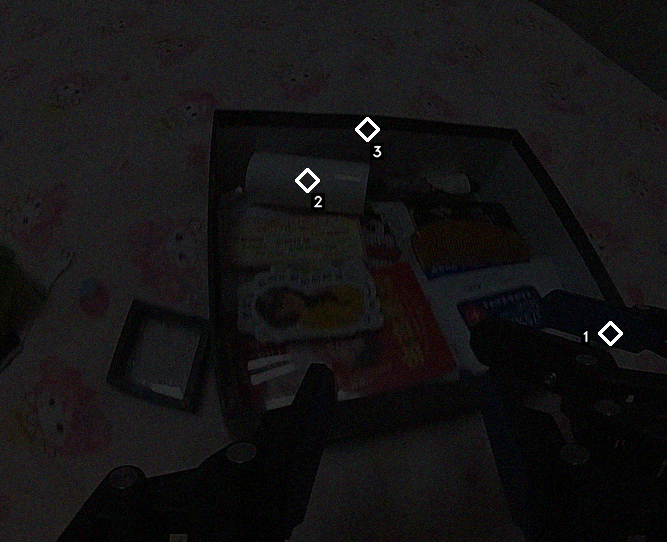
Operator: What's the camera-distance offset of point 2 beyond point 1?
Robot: Roughly 18 centimeters farther from the camera.
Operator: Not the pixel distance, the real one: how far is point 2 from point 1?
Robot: Straight line: 25 centimeters.
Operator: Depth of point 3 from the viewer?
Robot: Point 3 sits about 35 centimeters away.
